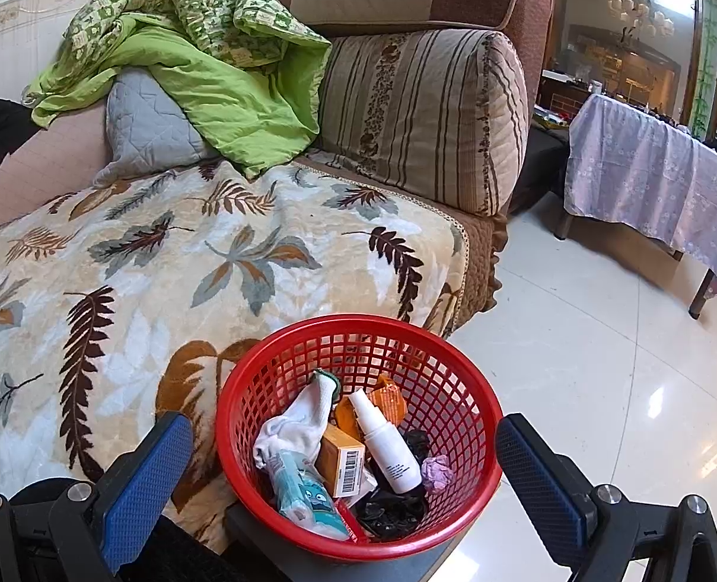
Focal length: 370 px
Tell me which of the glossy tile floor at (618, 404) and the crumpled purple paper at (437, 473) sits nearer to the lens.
The crumpled purple paper is in front.
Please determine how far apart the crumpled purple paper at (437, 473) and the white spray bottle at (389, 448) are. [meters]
Around 0.046 m.
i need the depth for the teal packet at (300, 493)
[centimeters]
Around 20.9 cm.
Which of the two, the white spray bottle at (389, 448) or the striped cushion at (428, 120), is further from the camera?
The striped cushion.
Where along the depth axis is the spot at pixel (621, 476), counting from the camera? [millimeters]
Roughly 614 mm from the viewpoint.
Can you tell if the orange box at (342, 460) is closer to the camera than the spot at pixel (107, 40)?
yep
